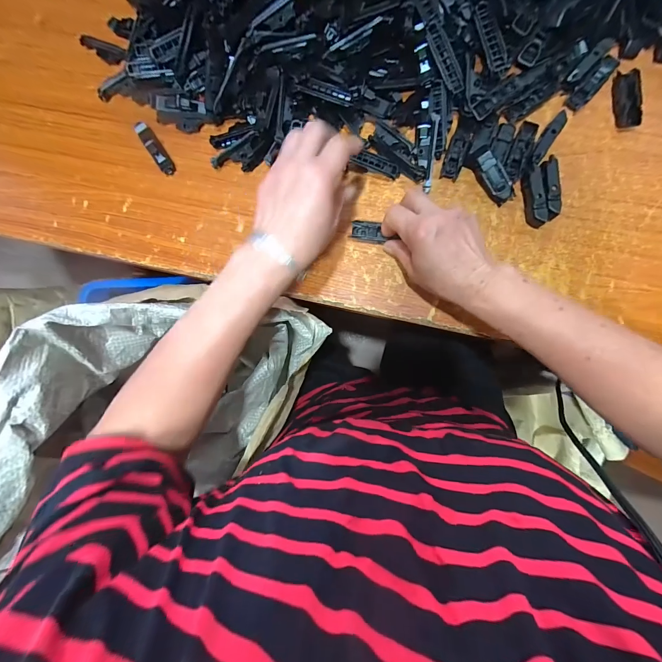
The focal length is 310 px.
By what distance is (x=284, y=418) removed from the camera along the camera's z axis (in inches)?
16.93

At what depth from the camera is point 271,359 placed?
39.8 cm

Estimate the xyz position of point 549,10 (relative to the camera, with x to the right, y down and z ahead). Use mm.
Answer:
(245, -359, 353)

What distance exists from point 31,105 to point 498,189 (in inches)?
24.37

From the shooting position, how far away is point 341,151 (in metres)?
0.276

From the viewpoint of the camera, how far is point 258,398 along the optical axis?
39.0 centimetres

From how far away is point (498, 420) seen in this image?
17.29 inches

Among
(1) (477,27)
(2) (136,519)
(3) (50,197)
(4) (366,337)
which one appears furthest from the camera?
(4) (366,337)

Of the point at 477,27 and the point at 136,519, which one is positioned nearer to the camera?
the point at 136,519

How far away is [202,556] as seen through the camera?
178mm

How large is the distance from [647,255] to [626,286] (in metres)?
0.044

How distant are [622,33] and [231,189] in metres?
0.476

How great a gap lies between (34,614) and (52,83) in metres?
0.601

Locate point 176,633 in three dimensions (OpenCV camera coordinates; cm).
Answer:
(-7.0, 13.7, 14.3)

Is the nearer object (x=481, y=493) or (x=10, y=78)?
(x=481, y=493)

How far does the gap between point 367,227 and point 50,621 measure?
0.384 metres

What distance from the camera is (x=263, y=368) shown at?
15.13 inches

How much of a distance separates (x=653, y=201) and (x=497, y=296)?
25.5 centimetres

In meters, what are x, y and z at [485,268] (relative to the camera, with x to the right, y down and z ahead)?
(0.143, -0.058, 0.292)

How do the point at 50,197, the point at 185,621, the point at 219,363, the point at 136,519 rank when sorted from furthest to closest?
the point at 50,197 → the point at 219,363 → the point at 136,519 → the point at 185,621

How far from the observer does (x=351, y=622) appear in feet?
0.490

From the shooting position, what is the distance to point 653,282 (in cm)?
35.3
